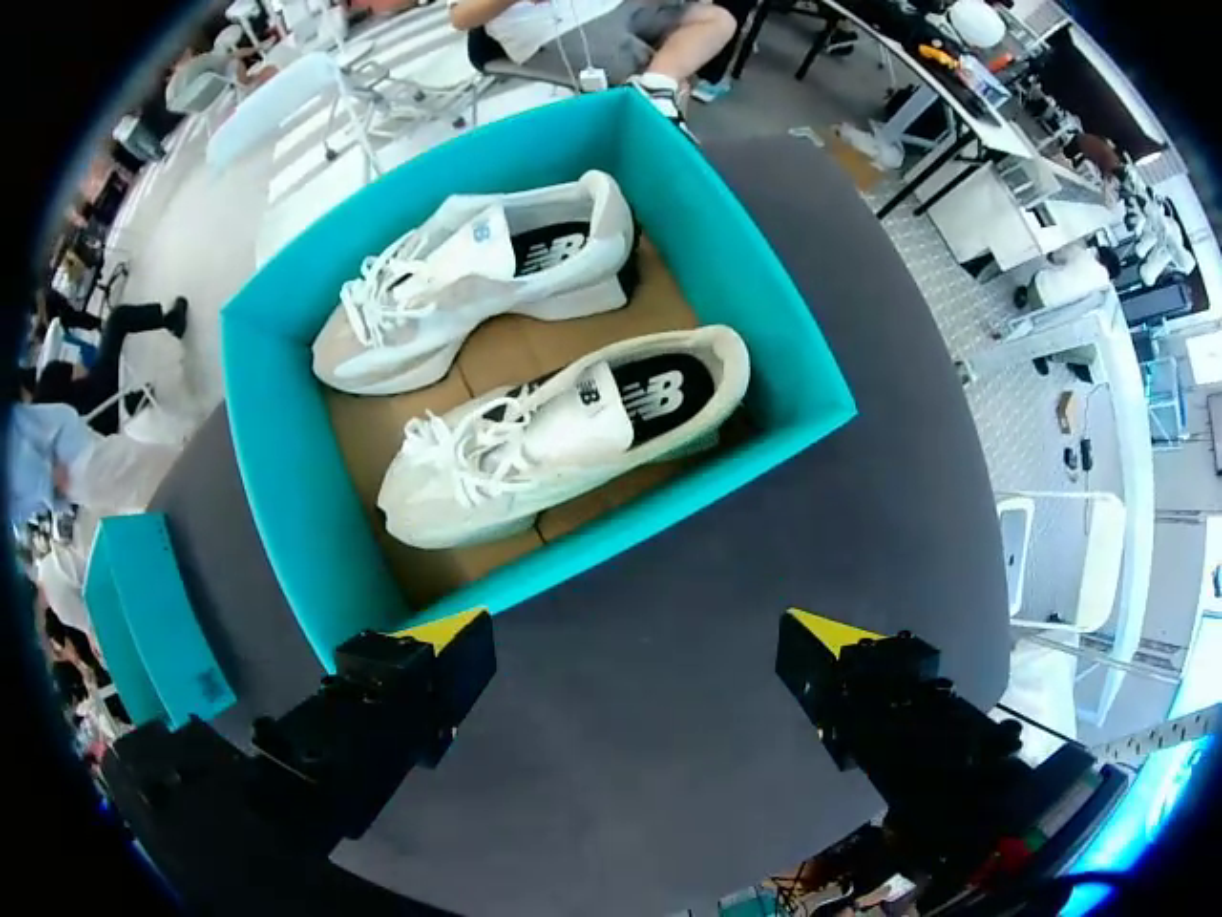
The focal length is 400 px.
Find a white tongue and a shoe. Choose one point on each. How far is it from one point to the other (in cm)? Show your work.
White tongue: pixel (583, 425), depth ≈ 22.4 cm
Shoe: pixel (472, 476), depth ≈ 22.9 cm
Difference in the image plane ≈ 7.5 cm
Depth difference = 22.9 − 22.4 = 0.5 cm
Total distance = √(difference in the image plane² + depth difference²) = √(7.5² + 0.5²) = 7.5 cm
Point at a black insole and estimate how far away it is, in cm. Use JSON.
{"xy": [669, 386], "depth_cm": 29.2}
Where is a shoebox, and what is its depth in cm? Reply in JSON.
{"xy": [316, 447], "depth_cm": 26.2}
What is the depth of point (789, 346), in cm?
24.0
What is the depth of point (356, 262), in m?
0.240
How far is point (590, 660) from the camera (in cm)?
33.2
